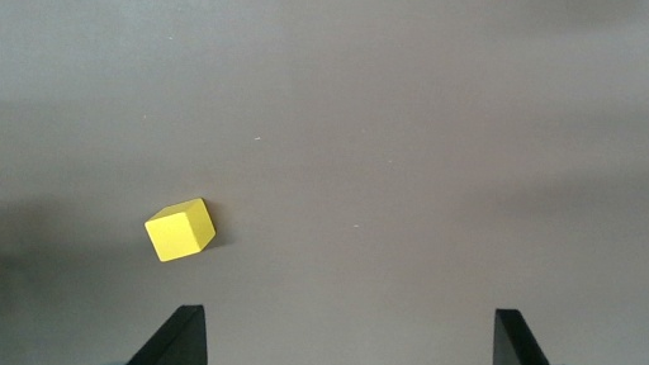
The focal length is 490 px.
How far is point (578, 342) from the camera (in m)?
0.599
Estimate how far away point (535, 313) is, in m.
0.593
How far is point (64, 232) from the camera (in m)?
0.590
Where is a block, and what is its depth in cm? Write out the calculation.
Location: (179, 230)
Edges: (152, 241), (210, 218)
Span in pixels = sqrt((210 - 152)**2 + (241 - 218)**2) = 62 px
Real span ~ 6.5 cm
Distance = focal length * real span / span in pixels = 490 * 6.5 / 62 = 51.4 cm
